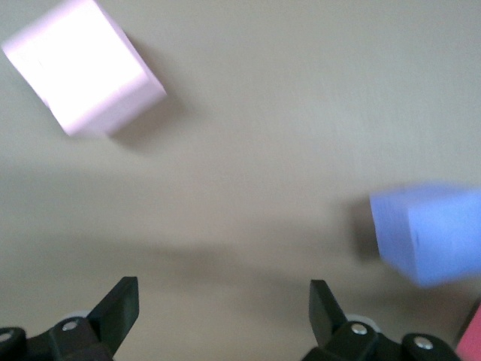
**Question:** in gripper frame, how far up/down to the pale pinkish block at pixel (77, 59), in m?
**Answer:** up by 0.135 m

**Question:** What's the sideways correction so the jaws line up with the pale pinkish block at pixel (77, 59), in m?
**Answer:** left by 0.088 m

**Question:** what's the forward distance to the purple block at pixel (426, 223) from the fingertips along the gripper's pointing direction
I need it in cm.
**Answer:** about 4.5 cm

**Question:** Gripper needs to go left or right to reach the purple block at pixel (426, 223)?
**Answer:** right

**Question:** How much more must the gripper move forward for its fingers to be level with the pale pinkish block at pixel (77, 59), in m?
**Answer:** about 0.020 m

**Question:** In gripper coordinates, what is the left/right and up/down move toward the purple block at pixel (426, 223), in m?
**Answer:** right by 0.141 m and up by 0.030 m

